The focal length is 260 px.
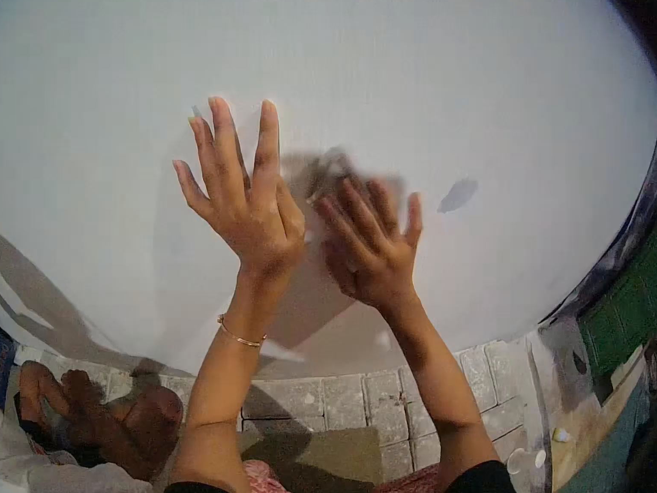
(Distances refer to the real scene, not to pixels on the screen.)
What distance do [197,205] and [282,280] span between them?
10.4 centimetres

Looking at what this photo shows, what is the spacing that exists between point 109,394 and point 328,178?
2.827ft

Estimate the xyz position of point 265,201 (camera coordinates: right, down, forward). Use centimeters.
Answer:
(-4.6, -3.3, 18.6)

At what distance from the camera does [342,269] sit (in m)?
0.273

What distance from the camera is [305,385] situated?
627 mm

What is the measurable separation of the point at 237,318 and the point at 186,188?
0.137 metres

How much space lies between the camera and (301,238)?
220 mm

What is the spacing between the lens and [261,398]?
0.586 metres

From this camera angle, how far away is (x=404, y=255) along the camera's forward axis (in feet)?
0.891

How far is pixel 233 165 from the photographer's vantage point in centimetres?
17.4

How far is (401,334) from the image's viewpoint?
0.964 ft

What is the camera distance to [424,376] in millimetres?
288

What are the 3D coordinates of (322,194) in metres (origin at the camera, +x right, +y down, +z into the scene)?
(-0.005, -0.045, 0.228)

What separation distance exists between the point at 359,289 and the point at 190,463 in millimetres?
290

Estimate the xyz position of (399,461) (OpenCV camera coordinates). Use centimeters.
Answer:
(21.0, 54.6, 49.2)

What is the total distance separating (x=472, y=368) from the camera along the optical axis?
67.4cm

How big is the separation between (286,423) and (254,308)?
50.4cm
